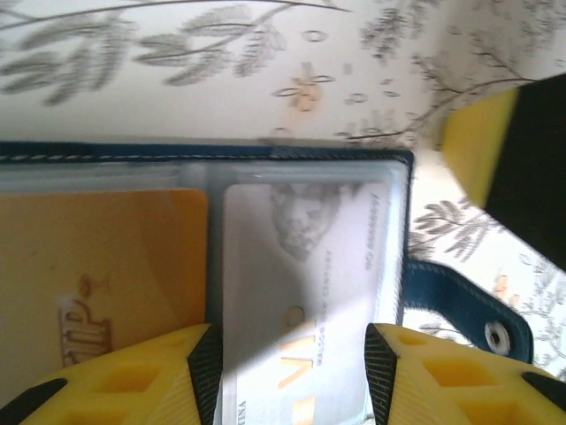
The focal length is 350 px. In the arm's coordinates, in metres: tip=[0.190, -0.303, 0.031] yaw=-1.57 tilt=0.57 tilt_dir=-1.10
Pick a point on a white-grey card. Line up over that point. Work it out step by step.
White-grey card: at (303, 243)
Going straight down, the gripper lands at: (278, 325)
Offset right in the picture ~ 0.009 m
Offset up in the picture ~ 0.023 m
Picture right, in the arm's axes = (cos(yaw), sin(yaw)) = (cos(-1.57), sin(-1.57)) = (0.001, -1.000)
Picture up, in the arm's axes = (-sin(yaw), cos(yaw)) = (1.000, 0.001)
Move = offset right * picture right + offset up * picture up = 0.009 * (0.001, -1.000) + 0.023 * (1.000, 0.001) = (0.023, -0.009) m
New position = tip + move = (0.190, -0.303) + (0.023, -0.009) = (0.213, -0.312) m
Length of the move = sqrt(0.023**2 + (-0.009)**2) = 0.025 m
Lined up before moving (within 0.02 m)? 0.025 >= 0.02, so no
